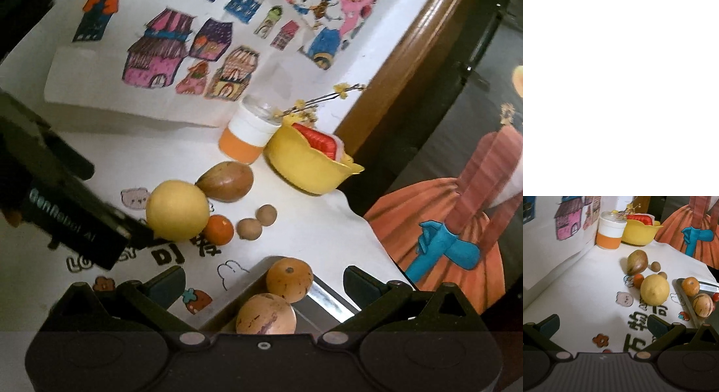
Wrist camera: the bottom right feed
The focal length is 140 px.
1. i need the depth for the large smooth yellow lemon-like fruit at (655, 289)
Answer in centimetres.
21.6 centimetres
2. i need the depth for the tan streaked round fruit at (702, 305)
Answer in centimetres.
22.3 centimetres
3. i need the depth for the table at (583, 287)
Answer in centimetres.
25.4 centimetres
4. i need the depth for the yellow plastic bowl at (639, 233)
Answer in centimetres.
43.9 centimetres
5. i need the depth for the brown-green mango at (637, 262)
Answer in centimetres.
30.2 centimetres
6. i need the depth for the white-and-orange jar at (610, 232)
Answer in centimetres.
38.4 centimetres
